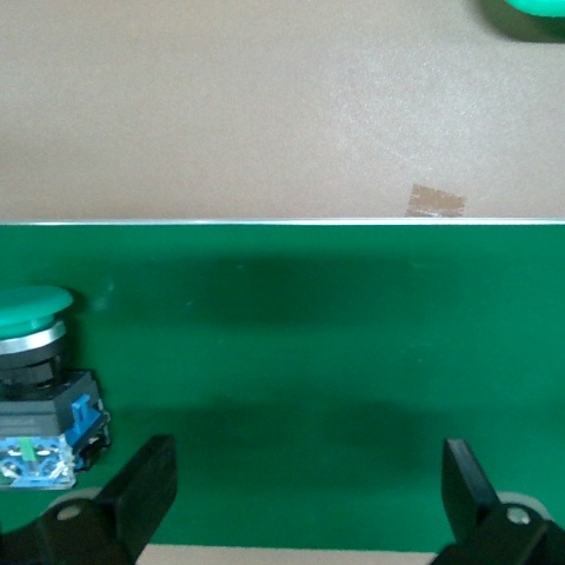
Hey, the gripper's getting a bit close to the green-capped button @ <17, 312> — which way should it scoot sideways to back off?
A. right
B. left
A
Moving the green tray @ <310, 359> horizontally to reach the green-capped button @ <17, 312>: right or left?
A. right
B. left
B
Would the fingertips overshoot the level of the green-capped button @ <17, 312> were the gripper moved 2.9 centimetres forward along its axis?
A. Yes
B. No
A
